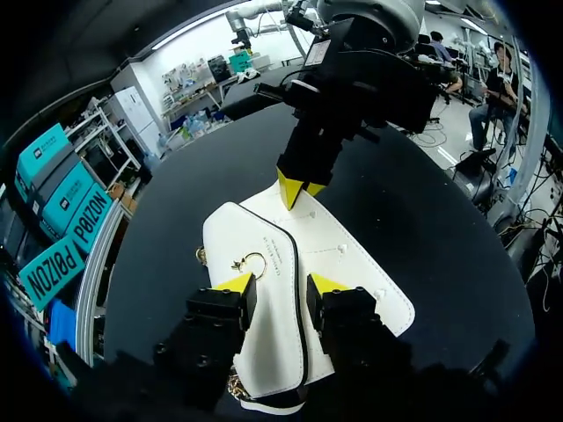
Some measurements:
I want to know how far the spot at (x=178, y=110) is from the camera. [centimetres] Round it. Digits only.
363

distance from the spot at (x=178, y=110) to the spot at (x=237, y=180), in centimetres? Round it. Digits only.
476

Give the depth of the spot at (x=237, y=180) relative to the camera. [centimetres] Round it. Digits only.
35

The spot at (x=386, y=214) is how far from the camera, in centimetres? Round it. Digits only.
20

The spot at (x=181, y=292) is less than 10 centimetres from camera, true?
No

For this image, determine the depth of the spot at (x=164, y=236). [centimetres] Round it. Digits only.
31

